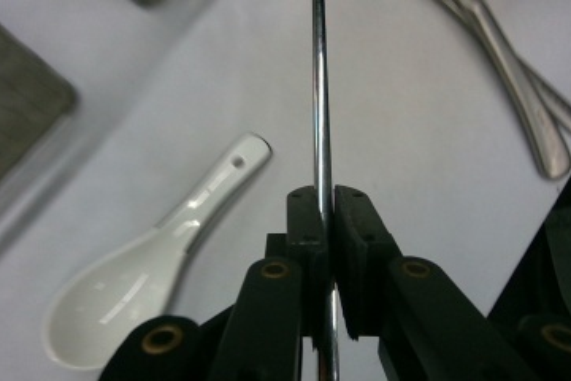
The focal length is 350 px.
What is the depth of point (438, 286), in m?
0.065
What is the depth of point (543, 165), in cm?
19.6
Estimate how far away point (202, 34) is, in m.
0.197
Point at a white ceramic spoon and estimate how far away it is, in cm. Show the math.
Location: (159, 262)
Edges: (51, 356), (270, 155)
Size in pixels = √((270 − 51)² + (356 − 155)²) = 297 px
Physical size ≈ 13.4 cm
Distance = focal length × physical size ÷ size in pixels = 350 × 13.4 ÷ 297 = 15.8 cm
